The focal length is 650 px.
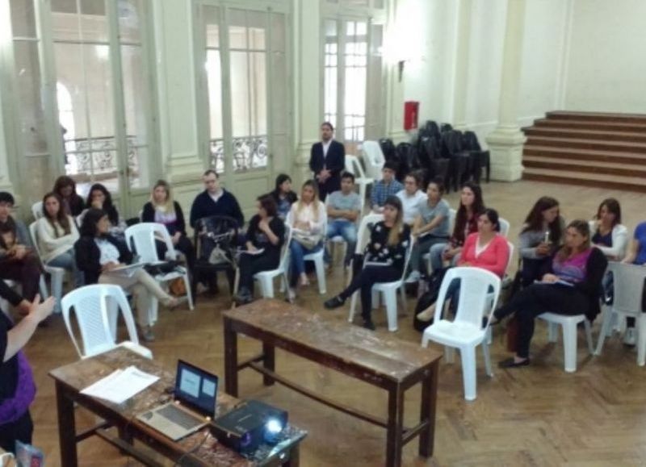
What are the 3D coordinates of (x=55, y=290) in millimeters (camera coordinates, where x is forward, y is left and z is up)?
(5492, 2270, -486)

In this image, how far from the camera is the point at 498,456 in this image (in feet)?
11.5

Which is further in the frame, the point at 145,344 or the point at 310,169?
the point at 310,169

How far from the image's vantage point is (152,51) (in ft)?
23.3

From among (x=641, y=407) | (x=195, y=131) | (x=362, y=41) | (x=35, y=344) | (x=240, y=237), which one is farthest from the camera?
(x=362, y=41)

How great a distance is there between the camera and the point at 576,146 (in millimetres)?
12828

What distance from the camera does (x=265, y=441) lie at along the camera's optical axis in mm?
2445

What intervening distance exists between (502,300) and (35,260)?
3840 mm

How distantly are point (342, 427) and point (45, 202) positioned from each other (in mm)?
3327

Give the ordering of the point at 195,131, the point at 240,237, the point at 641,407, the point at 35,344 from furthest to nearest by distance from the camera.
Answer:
the point at 195,131 > the point at 240,237 > the point at 35,344 > the point at 641,407

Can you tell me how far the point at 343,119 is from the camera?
9.97 m

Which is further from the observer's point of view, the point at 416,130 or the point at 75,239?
the point at 416,130

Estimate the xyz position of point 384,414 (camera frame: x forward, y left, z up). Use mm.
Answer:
(3963, -378, -1107)

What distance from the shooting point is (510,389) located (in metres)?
4.26

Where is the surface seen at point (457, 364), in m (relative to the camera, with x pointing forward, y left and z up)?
(4.59, -0.95, -0.93)

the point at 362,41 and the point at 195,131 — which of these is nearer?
the point at 195,131

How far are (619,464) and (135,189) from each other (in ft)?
18.1

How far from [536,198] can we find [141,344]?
751cm

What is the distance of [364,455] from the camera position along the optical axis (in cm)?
352

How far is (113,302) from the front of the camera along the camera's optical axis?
4.54m

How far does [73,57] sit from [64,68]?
0.14 metres

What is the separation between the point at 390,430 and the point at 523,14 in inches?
397

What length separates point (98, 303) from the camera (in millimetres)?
3922
